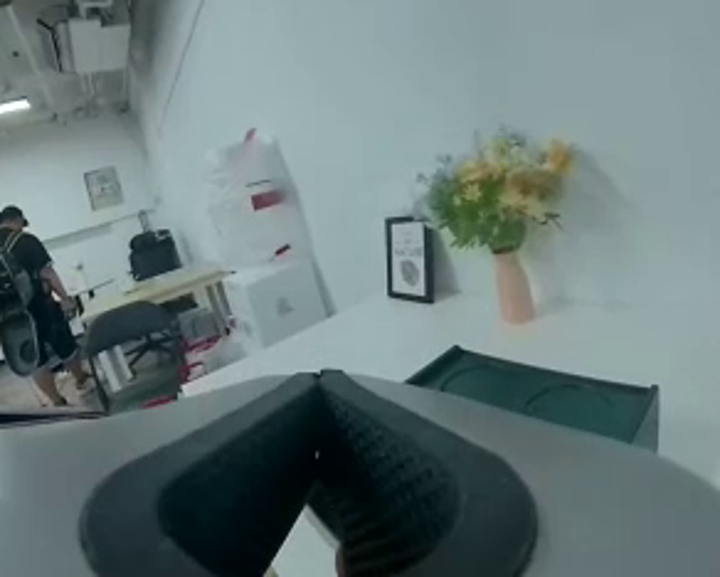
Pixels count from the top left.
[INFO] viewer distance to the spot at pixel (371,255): 110 centimeters
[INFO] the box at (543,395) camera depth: 37 centimeters
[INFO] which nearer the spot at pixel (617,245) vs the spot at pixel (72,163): the spot at pixel (617,245)
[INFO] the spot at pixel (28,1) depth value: 160 centimeters
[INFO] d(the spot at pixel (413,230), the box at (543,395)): 58 centimeters
